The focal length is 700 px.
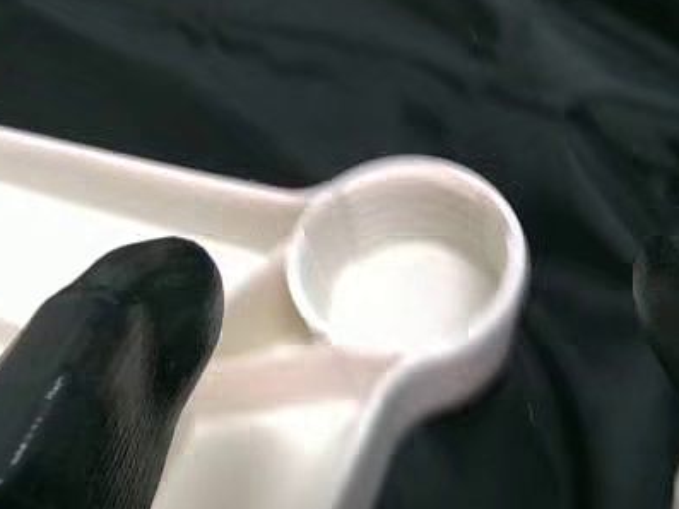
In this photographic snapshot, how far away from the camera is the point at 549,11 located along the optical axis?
0.212 metres

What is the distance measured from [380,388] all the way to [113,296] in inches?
2.70

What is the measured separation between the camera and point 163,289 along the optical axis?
84 mm

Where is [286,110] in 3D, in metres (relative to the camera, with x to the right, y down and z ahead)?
(-0.015, -0.042, 0.202)

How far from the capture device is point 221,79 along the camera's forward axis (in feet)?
0.696

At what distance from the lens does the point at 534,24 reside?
0.208m

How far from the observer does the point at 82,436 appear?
0.207 feet

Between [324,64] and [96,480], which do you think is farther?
[324,64]

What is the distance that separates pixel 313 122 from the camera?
198 millimetres

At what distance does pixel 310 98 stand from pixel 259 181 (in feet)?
0.106

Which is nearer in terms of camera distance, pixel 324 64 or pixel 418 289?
pixel 418 289

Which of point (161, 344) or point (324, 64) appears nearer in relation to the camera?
point (161, 344)

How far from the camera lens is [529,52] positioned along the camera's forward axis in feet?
0.664

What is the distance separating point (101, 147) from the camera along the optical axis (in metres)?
0.204

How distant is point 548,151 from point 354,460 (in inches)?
3.89

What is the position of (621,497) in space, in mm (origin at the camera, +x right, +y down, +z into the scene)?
(58, 50, 146)

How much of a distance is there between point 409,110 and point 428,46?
2.6 centimetres

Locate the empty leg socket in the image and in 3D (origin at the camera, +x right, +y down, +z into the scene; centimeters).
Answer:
(406, 263), at (1.5, 0.2, 16.2)
